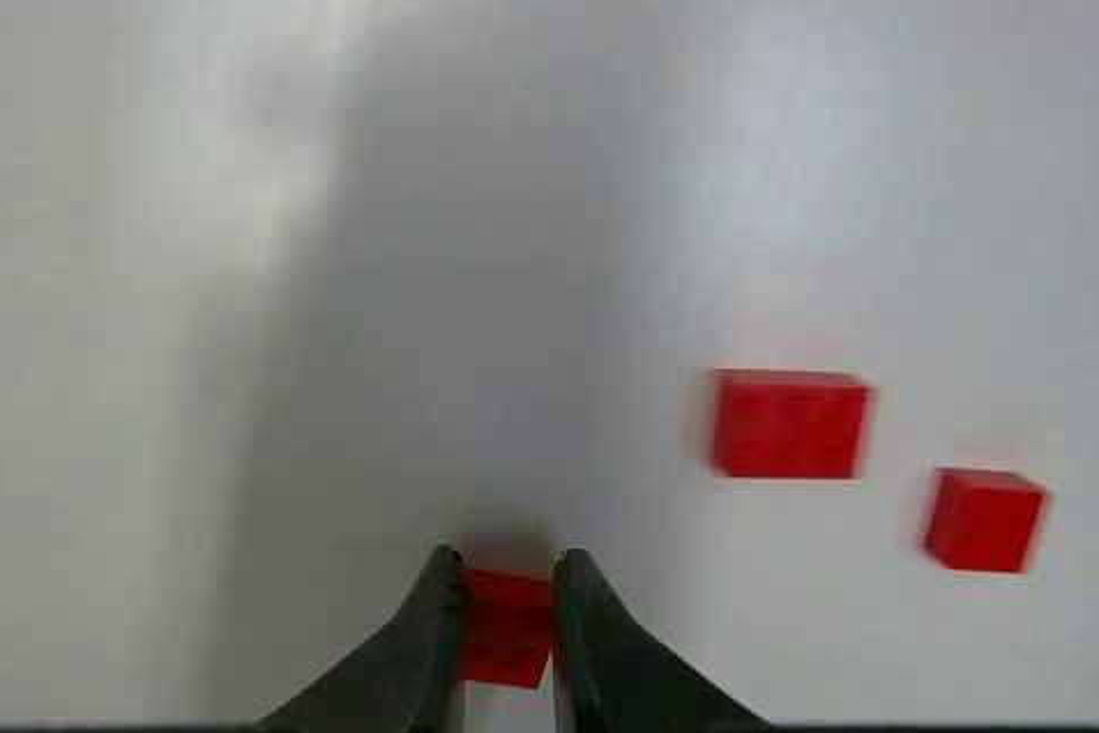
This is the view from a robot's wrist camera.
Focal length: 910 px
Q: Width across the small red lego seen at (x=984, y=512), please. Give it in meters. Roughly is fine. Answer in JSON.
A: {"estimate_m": 0.02}
